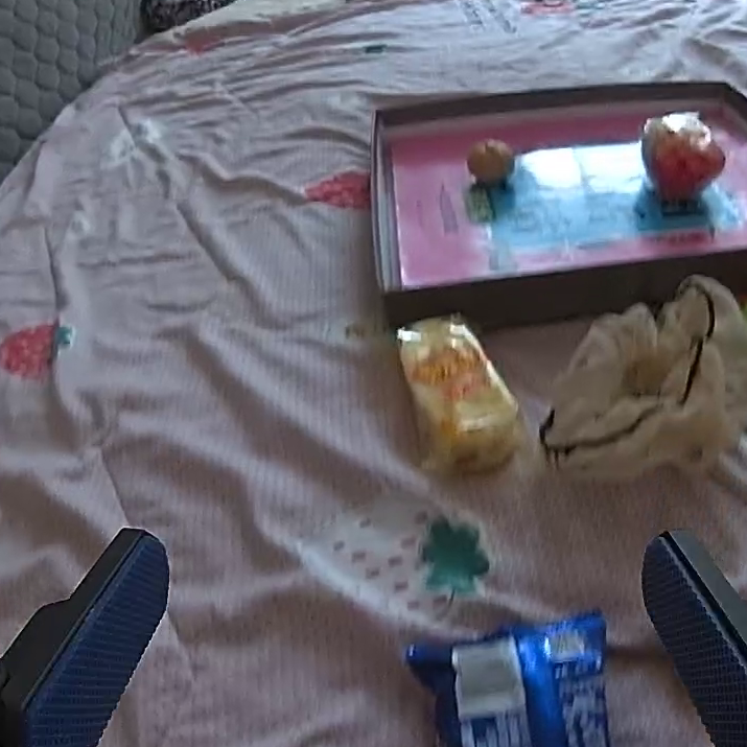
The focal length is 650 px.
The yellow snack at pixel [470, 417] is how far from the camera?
27.4 cm

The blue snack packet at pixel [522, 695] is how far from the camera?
18.5 cm

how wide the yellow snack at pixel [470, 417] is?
4.0 cm

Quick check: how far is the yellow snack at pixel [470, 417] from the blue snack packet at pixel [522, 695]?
12.2 cm

